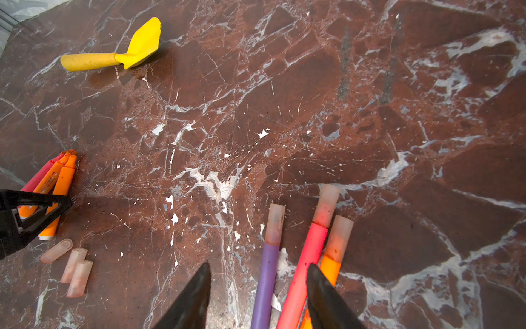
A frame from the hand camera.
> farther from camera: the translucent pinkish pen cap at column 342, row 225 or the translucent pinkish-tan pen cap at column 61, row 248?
the translucent pinkish-tan pen cap
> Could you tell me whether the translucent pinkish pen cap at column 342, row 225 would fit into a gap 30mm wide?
yes
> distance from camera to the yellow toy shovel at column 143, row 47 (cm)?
approx. 30.3cm
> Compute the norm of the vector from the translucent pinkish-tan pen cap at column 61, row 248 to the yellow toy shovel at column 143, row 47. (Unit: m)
approx. 0.302m
